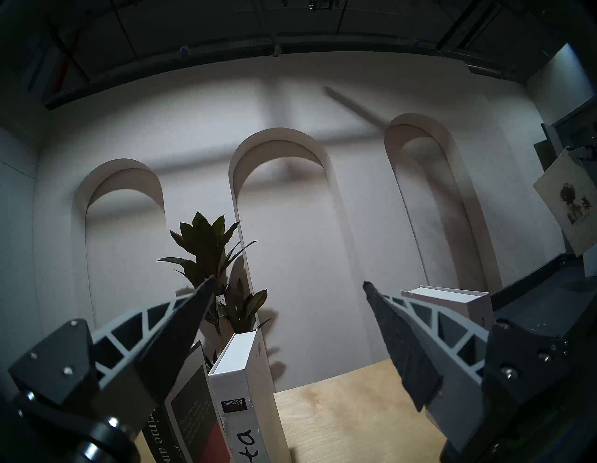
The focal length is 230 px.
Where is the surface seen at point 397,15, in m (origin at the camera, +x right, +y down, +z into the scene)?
(1.826, -3.713, 3.132)

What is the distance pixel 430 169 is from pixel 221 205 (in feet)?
6.321

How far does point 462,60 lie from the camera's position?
220.8 centimetres

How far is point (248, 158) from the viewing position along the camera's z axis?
1.897m

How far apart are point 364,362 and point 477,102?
2.872m

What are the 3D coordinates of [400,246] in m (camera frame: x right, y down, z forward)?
(0.817, 0.127, 1.665)

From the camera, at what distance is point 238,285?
57.70 inches

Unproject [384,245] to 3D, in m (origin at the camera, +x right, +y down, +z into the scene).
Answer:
(0.685, 0.115, 1.655)

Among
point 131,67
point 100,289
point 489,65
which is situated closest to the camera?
point 100,289

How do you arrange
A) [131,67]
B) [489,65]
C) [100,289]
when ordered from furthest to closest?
[489,65]
[131,67]
[100,289]

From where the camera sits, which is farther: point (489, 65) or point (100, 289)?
point (489, 65)

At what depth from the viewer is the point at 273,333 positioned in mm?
1660

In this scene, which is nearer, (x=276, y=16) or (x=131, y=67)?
(x=131, y=67)

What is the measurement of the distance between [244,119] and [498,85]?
142.84 inches

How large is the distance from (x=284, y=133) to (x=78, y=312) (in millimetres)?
2091

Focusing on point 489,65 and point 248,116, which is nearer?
point 248,116

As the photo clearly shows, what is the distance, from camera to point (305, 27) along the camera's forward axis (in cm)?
328.0

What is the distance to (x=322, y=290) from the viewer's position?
5.706ft

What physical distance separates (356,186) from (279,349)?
1363mm

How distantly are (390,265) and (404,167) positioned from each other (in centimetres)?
97.3

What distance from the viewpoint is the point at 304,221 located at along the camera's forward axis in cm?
183.4

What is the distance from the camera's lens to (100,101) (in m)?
1.670

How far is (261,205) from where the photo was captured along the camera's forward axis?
6.003ft
